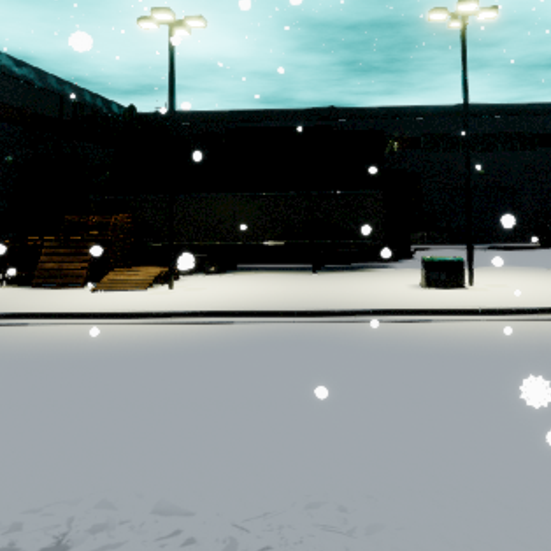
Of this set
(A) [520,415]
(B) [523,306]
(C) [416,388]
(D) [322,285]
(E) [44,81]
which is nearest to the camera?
(A) [520,415]

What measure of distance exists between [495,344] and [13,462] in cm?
909

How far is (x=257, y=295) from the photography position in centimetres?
1884

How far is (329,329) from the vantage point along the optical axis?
1452 centimetres

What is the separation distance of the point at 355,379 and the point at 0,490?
5.41 m

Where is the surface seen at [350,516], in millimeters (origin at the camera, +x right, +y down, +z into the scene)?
(764, 2235, 5820)

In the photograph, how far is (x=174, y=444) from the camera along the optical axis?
784 cm

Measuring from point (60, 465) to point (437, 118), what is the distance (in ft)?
130

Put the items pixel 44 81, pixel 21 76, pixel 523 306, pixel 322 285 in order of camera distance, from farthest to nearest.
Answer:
pixel 44 81 > pixel 21 76 > pixel 322 285 > pixel 523 306

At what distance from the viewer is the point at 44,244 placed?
22881 mm

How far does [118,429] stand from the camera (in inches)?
335

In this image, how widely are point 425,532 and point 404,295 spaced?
12.7 m

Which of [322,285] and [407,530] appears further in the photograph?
[322,285]

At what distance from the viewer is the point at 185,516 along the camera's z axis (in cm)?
606

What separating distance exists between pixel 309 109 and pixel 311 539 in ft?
132

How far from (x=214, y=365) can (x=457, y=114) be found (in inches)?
1412

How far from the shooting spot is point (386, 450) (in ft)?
23.7

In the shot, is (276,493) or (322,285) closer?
(276,493)

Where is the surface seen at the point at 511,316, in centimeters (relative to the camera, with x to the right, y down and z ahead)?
(634, 104, 1473)

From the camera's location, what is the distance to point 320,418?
843cm

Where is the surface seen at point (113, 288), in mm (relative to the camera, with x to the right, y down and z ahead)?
(-5543, 242, 20958)

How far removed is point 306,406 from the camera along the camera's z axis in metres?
8.98

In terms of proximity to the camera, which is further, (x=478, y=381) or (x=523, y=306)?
(x=523, y=306)
